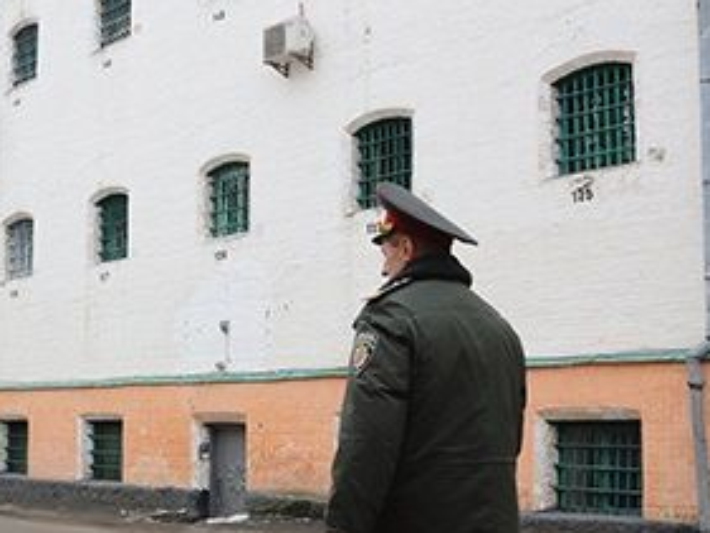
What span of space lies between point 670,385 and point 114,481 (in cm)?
892

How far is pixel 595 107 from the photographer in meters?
12.8

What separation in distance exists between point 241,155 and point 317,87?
5.00ft

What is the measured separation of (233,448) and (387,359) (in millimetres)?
12672

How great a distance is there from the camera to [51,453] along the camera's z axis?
18213mm

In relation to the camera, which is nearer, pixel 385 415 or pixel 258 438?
pixel 385 415

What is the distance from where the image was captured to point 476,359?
11.5 ft

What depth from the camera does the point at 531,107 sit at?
514 inches

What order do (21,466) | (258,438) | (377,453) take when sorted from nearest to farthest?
1. (377,453)
2. (258,438)
3. (21,466)

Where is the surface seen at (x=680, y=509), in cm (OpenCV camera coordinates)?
(300, 226, 1123)

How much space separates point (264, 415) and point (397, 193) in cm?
1156

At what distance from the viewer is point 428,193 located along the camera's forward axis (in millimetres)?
13850

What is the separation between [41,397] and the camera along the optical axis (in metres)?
18.5

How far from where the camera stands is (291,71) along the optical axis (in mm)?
15430

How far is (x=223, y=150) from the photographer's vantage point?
1626 cm

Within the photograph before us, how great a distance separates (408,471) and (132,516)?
13120 mm

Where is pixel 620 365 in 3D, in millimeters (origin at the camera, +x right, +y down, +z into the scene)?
(2575, 979, 11895)

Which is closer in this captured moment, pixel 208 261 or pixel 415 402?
pixel 415 402

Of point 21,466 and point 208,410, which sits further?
point 21,466

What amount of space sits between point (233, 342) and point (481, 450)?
1239cm

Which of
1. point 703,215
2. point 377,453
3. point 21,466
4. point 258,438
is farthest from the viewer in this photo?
point 21,466

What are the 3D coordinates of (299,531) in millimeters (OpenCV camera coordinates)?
(-642, 3090, 13552)

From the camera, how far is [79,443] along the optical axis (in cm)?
1778
